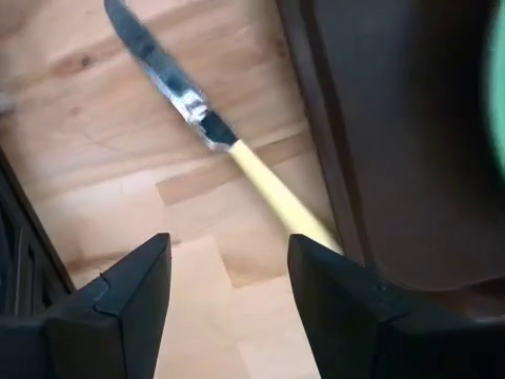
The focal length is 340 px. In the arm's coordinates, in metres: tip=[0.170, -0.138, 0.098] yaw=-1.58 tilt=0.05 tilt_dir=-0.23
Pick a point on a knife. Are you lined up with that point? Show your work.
Knife: at (169, 78)
Where the gripper would land: (219, 172)
Error right in the image ~ -0.029 m
Error up in the image ~ 0.056 m
Image right, in the arm's axes = (cos(yaw), sin(yaw)) = (cos(-1.58), sin(-1.58)) = (-0.009, -1.000)
Image up, in the arm's axes = (-sin(yaw), cos(yaw)) = (1.000, -0.009)
Move = error right * image right + error up * image up = -0.029 * (-0.009, -1.000) + 0.056 * (1.000, -0.009) = (0.056, 0.028) m
Goal = tip + move = (0.170, -0.138) + (0.056, 0.028) = (0.226, -0.110) m
Length of the move = sqrt(0.056**2 + 0.028**2) = 0.063 m
Lined up (within 0.02 m)? 0.063 >= 0.02, so no
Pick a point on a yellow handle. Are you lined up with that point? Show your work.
Yellow handle: at (302, 222)
Where the gripper would land: (219, 172)
Error right in the image ~ 0.050 m
Error up in the image ~ -0.029 m
Image right, in the arm's axes = (cos(yaw), sin(yaw)) = (cos(-1.58), sin(-1.58)) = (-0.009, -1.000)
Image up, in the arm's axes = (-sin(yaw), cos(yaw)) = (1.000, -0.009)
Move = error right * image right + error up * image up = 0.050 * (-0.009, -1.000) + (-0.029) * (1.000, -0.009) = (-0.029, -0.050) m
Goal = tip + move = (0.170, -0.138) + (-0.029, -0.050) = (0.141, -0.188) m
Length of the move = sqrt((-0.029)**2 + (-0.050)**2) = 0.058 m
Lined up (within 0.02 m)? 0.058 >= 0.02, so no
